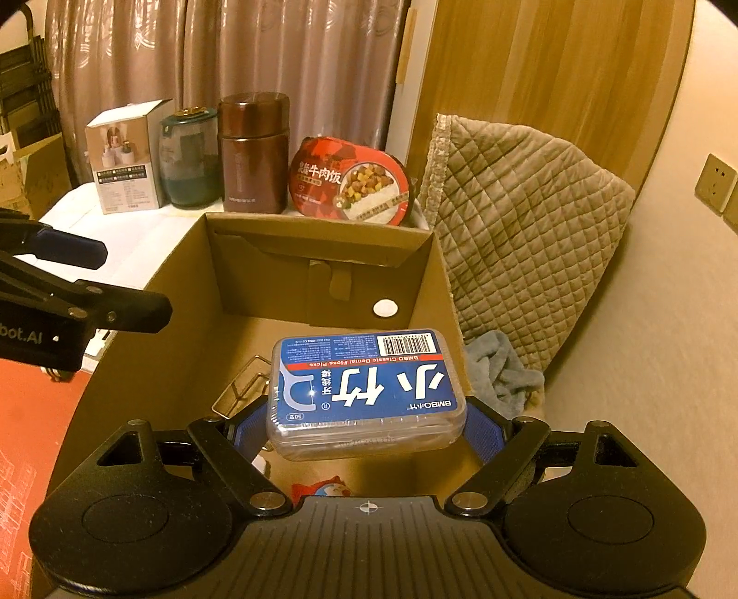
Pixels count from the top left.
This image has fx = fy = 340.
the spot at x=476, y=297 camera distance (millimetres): 636
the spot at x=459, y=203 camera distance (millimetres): 532
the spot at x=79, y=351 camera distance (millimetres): 81
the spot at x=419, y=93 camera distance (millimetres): 471
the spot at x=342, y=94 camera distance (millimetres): 1126
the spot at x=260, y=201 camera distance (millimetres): 486
